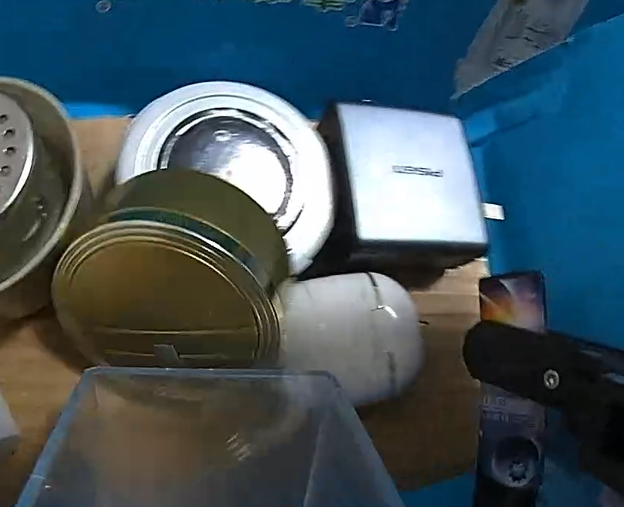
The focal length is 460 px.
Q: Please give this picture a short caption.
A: Tins and boxes against blue walls
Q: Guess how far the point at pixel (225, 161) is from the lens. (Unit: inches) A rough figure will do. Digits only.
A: 6
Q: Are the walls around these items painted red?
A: No, the walls are blue.
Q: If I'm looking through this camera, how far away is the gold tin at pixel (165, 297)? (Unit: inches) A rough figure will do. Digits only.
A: 5
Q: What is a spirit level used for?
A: It's used to check whether a surface is perfectly horizontal or vertical.
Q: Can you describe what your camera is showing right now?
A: Several containers are grouped on a brown surface with blue walls around it, including a gold tin, a round silvery-white item, a silver-topped box and a rounded white object. A clear plastic container is at the bottom of the view. On the right, a dark gripper-like part reaches in over a dark, narrow item with a colourful picture on it.
